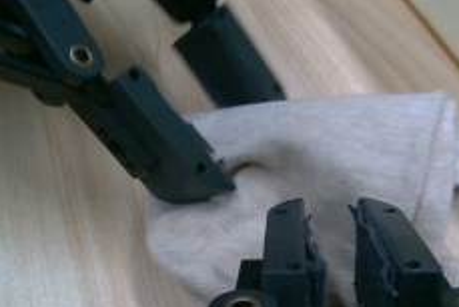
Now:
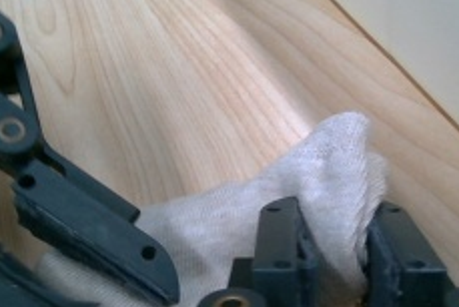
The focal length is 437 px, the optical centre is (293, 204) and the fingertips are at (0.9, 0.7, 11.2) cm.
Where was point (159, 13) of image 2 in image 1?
[252, 2]
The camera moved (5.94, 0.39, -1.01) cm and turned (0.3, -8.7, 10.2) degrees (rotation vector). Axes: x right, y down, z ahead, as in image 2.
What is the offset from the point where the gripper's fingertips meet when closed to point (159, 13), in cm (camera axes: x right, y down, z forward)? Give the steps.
In image 1: (252, 2)
Lens distortion: small
Without the rotation = (252, 2) rotated by (-0.3, 8.7, -10.2) degrees = (284, 11)
Disparity in x = 284 - 159 = 125 px
Pixels from centre = 284 - 293 = -9 px
Depth = (focal length · move right - pixels from centre · move ahead) / disparity = (437 · 5.94 - (-9) · (-1.01)) / 125 = (2595.78 - 9.09) / 125 = 2586.69 / 125 = 20.7 cm
Right of the camera = (x - centre x) · depth / focal length = (159 - 293) · 20.7 / 437 = -6.3 cm
Down from the camera = (y - centre y) · depth / focal length = (13 - 204) · 20.7 / 437 = -9.0 cm
Offset = (right, down, depth) - fingertips = (-6.3, -9.0, 20.7) - (0.9, 0.7, 11.2) = (-7.2, -9.7, 9.5) cm
Would the fingertips close on that exact spot? no
